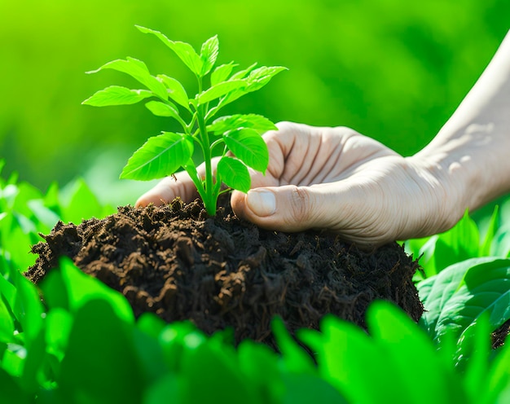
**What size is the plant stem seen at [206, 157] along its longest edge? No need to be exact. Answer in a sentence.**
The object referred to as the plant stem seen at [206, 157] is roughly 0.07 meters long.

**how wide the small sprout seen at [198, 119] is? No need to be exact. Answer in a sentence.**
A grasp on the small sprout seen at [198, 119] requires a jaw opening of about 0.09 meters.

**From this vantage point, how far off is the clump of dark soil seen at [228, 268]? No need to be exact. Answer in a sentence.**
From the lens, the clump of dark soil seen at [228, 268] is about 0.42 meters away.

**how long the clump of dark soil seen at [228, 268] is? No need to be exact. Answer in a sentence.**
From one end to the other, the clump of dark soil seen at [228, 268] is roughly 0.19 meters.

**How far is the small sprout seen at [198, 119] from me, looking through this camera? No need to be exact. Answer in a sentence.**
Looking through the camera, the small sprout seen at [198, 119] is about 0.45 meters away.

